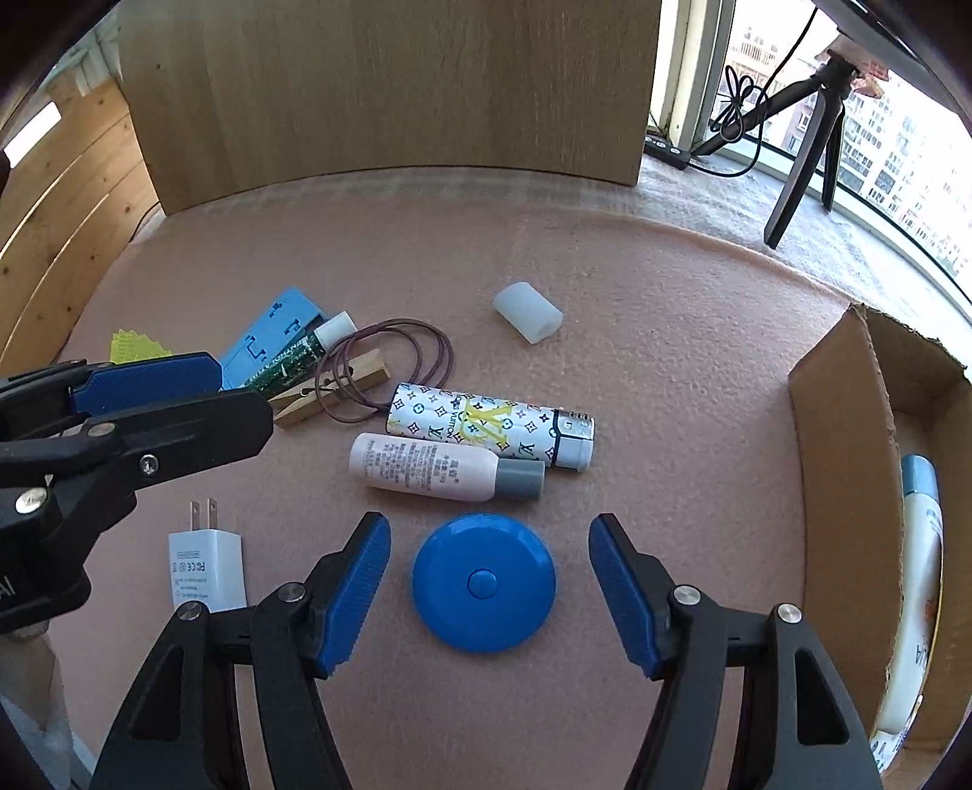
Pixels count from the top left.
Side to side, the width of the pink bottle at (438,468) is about 2.0 cm.
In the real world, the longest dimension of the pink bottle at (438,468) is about 7.2 cm.
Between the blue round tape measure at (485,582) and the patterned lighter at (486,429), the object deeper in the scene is the patterned lighter.
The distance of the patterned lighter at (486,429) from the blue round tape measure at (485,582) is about 5.6 cm.
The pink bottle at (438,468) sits 12.9 cm from the camera.
